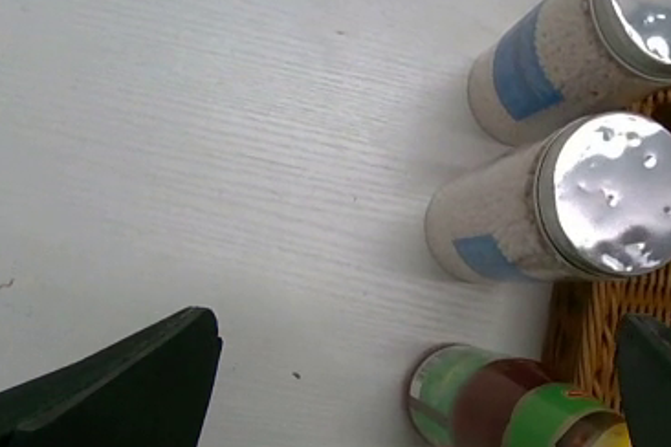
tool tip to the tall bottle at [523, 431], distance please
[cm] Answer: 10.8
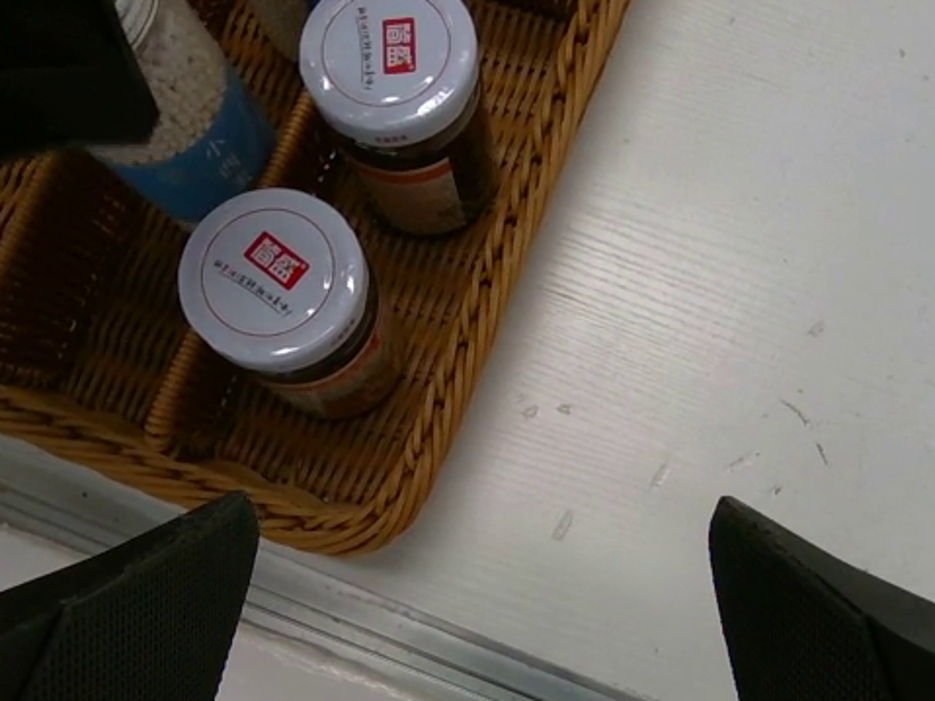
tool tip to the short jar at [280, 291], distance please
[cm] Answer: 13.5
